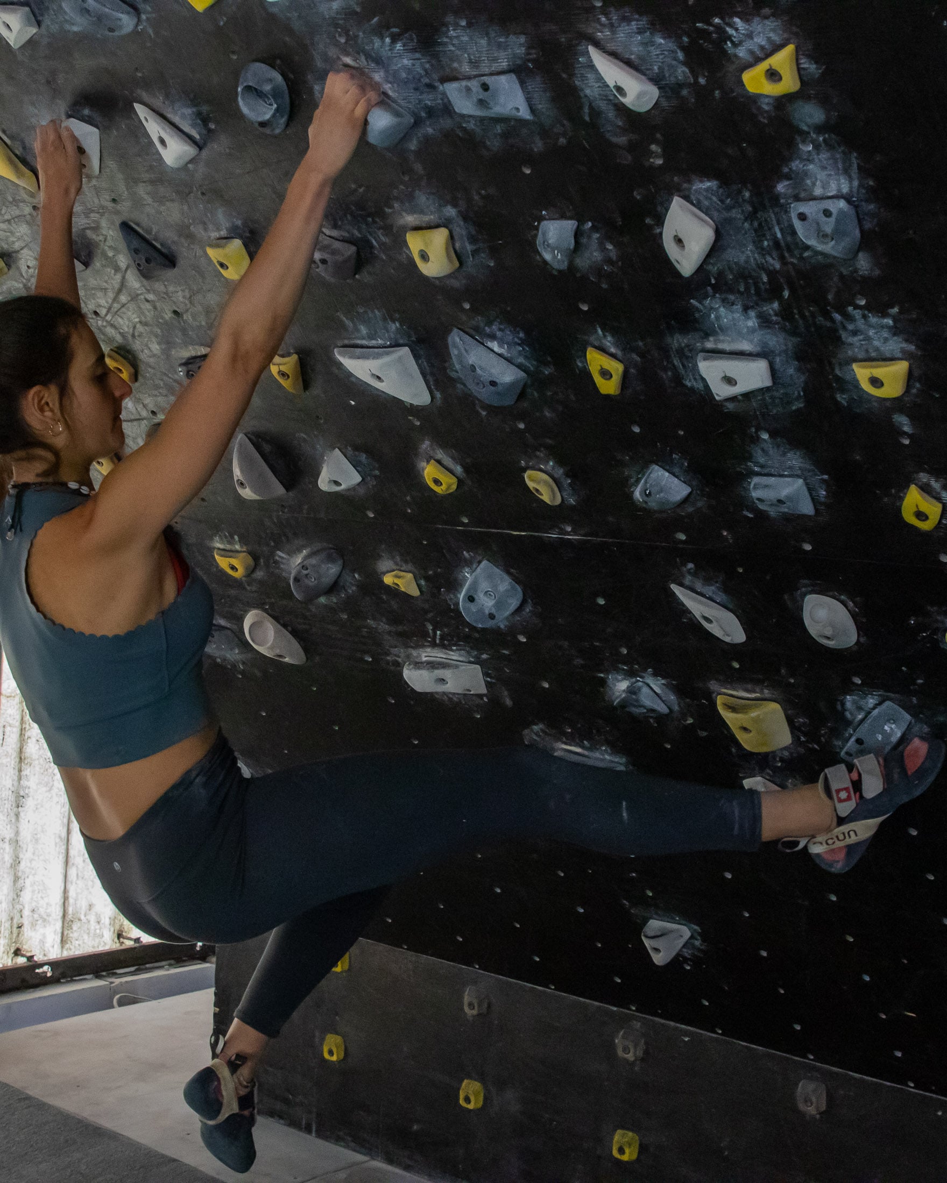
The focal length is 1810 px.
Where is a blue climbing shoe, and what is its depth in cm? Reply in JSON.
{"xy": [224, 1113], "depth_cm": 272.6}
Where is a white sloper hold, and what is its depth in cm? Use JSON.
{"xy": [388, 371], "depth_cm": 238.8}
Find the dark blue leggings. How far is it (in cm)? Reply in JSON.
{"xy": [374, 843], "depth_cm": 221.1}
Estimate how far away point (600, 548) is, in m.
2.417
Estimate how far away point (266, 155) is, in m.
2.250
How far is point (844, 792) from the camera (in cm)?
231.9
